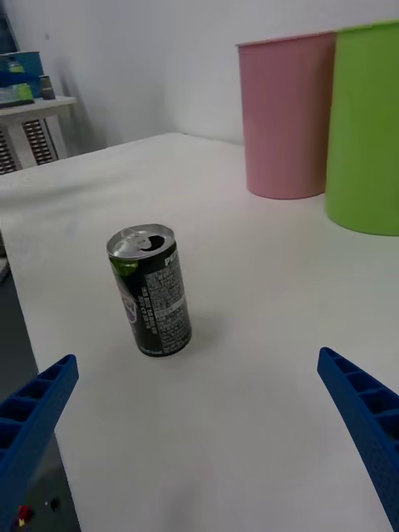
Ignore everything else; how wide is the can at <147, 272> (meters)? About 0.049 meters, judging by the image.
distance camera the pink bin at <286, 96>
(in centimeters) The camera is 45.7 centimeters from the pink bin at <286, 96>.
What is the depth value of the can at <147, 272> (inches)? The camera is 9.1 inches from the can at <147, 272>.
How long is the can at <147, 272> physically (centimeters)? Around 11.2 centimeters long.
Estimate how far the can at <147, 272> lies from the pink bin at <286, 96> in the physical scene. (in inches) They're about 14.6 inches apart.
